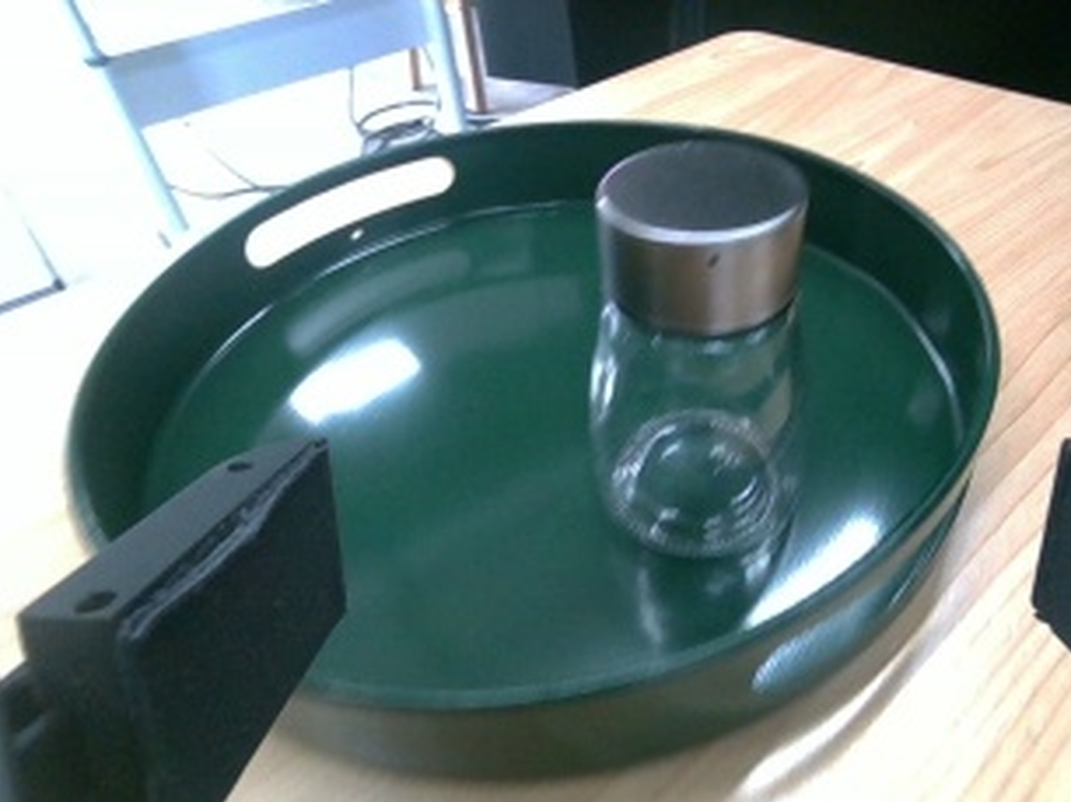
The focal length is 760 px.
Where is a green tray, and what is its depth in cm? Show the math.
Pixel: (537, 653)
Edges: (71, 450), (974, 450)
Size in pixels = 974 − 71 = 903 px
True size ≈ 25.8 cm
Depth = focal length × true size / size in pixels = 760 × 25.8 / 903 = 21.7 cm
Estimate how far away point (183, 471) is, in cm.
27.4
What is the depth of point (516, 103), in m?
2.299
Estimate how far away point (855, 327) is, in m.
0.318
